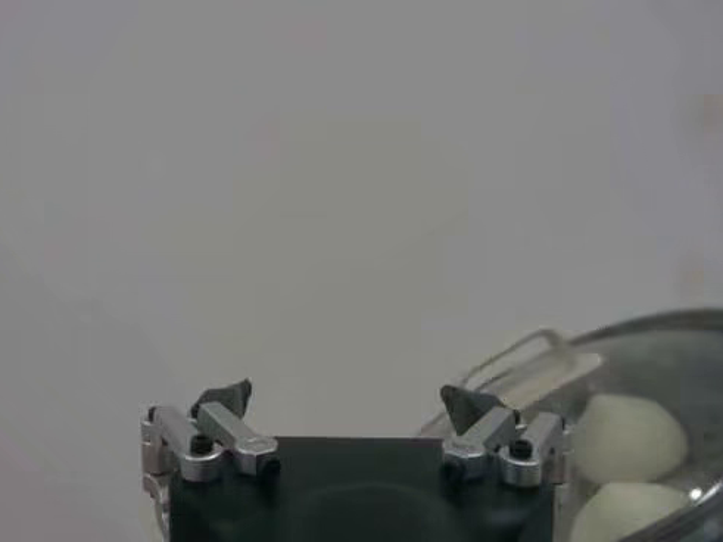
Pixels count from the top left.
In this image, the depth of point (632, 227) is roughly 69.3 centimetres.
The estimated depth of point (536, 72) from the camera is 66.8 centimetres.
In camera coordinates, point (597, 153) has a depth of 69.0 centimetres.
From where the picture was taken, point (576, 33) is about 67.7 centimetres away.
